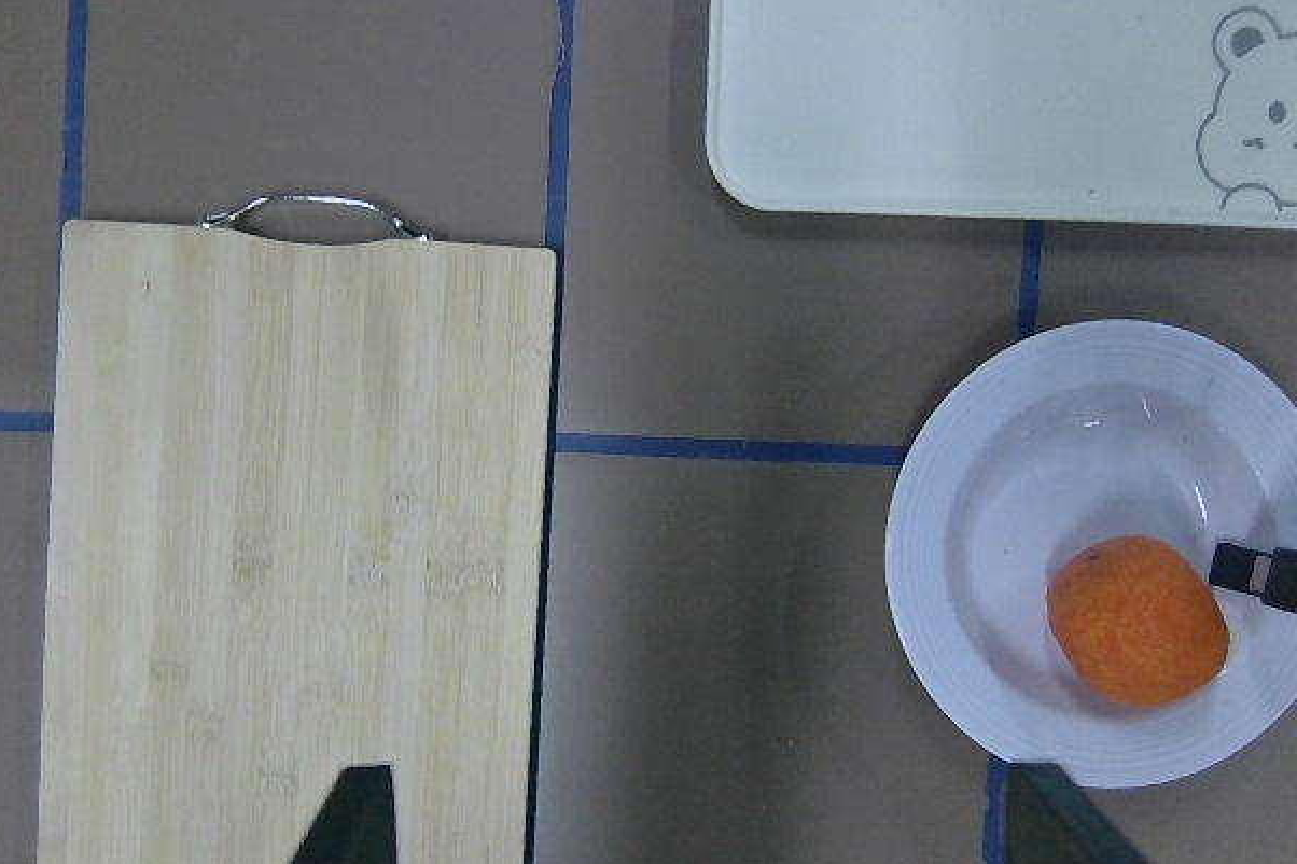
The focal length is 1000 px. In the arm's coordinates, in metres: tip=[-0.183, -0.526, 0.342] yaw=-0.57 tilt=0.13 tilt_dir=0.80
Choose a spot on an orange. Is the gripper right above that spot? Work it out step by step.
Orange: at (1136, 619)
Going straight down, the gripper lands at: (627, 553)
Gap right in the picture: about 0.230 m
Gap up in the picture: about -0.029 m
Picture right, in the arm's axes = (cos(yaw), sin(yaw)) = (cos(-0.57), sin(-0.57)) = (0.842, -0.540)
Picture up, in the arm's axes = (-sin(yaw), cos(yaw)) = (0.540, 0.842)
Move = gap right * picture right + gap up * picture up = 0.230 * (0.842, -0.540) + (-0.029) * (0.540, 0.842) = (0.178, -0.149) m
Goal = tip + move = (-0.183, -0.526) + (0.178, -0.149) = (-0.005, -0.675) m
Length of the move = sqrt(0.178^2 + (-0.149)^2) = 0.232 m
Lined up (within 0.02 m)? 0.232 >= 0.02, so no
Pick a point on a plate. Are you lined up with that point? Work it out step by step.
Plate: at (1108, 427)
Going straight down, the gripper lands at: (627, 553)
Gap right in the picture: about 0.238 m
Gap up in the picture: about 0.059 m
Picture right, in the arm's axes = (cos(yaw), sin(yaw)) = (cos(-0.57), sin(-0.57)) = (0.842, -0.540)
Picture up, in the arm's axes = (-sin(yaw), cos(yaw)) = (0.540, 0.842)
Move = gap right * picture right + gap up * picture up = 0.238 * (0.842, -0.540) + 0.059 * (0.540, 0.842) = (0.232, -0.079) m
Goal = tip + move = (-0.183, -0.526) + (0.232, -0.079) = (0.049, -0.605) m
Length of the move = sqrt(0.232^2 + (-0.079)^2) = 0.245 m
Lined up (within 0.02 m)? 0.245 >= 0.02, so no
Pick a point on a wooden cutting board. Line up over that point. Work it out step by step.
Wooden cutting board: at (298, 442)
Going straight down, the gripper lands at: (627, 553)
Gap right in the picture: about -0.161 m
Gap up in the picture: about 0.059 m
Picture right, in the arm's axes = (cos(yaw), sin(yaw)) = (cos(-0.57), sin(-0.57)) = (0.842, -0.540)
Picture up, in the arm's axes = (-sin(yaw), cos(yaw)) = (0.540, 0.842)
Move = gap right * picture right + gap up * picture up = -0.161 * (0.842, -0.540) + 0.059 * (0.540, 0.842) = (-0.104, 0.137) m
Goal = tip + move = (-0.183, -0.526) + (-0.104, 0.137) = (-0.287, -0.389) m
Length of the move = sqrt((-0.104)^2 + 0.137^2) = 0.172 m
Already lined up (within 0.02 m)? 0.172 >= 0.02, so no
